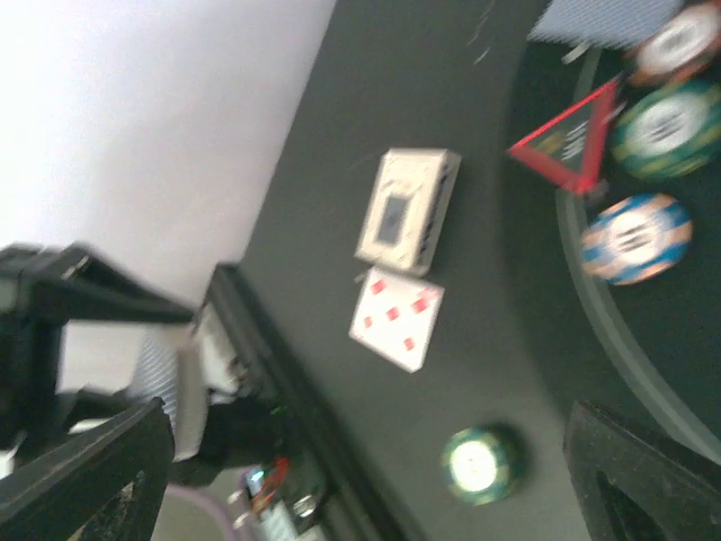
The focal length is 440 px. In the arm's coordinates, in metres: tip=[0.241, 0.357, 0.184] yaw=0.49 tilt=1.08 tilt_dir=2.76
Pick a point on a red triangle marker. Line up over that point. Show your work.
Red triangle marker: at (564, 149)
Going straight down, the gripper lands at: (659, 412)
Gap right in the picture ≈ -0.019 m
Gap up in the picture ≈ 0.141 m
Picture right, in the arm's axes = (cos(yaw), sin(yaw)) = (cos(0.49), sin(0.49)) = (0.882, 0.471)
Picture up, in the arm's axes = (-sin(yaw), cos(yaw)) = (-0.471, 0.882)
Move = gap right × picture right + gap up × picture up = -0.019 × (0.882, 0.471) + 0.141 × (-0.471, 0.882) = (-0.083, 0.115) m
New position = tip + move = (0.241, 0.357) + (-0.083, 0.115) = (0.158, 0.472) m
Length of the move = √((-0.083)² + 0.115²) = 0.142 m
Already lined up (within 0.02 m)? 0.142 ≥ 0.02, so no
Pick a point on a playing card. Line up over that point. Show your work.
Playing card: at (397, 310)
Going straight down, the gripper lands at: (659, 412)
Gap right in the picture ≈ -0.172 m
Gap up in the picture ≈ 0.075 m
Picture right, in the arm's axes = (cos(yaw), sin(yaw)) = (cos(0.49), sin(0.49)) = (0.882, 0.471)
Picture up, in the arm's axes = (-sin(yaw), cos(yaw)) = (-0.471, 0.882)
Move = gap right × picture right + gap up × picture up = -0.172 × (0.882, 0.471) + 0.075 × (-0.471, 0.882) = (-0.187, -0.015) m
New position = tip + move = (0.241, 0.357) + (-0.187, -0.015) = (0.054, 0.342) m
Length of the move = √((-0.187)² + (-0.015)²) = 0.188 m
Already lined up (within 0.02 m)? 0.188 ≥ 0.02, so no
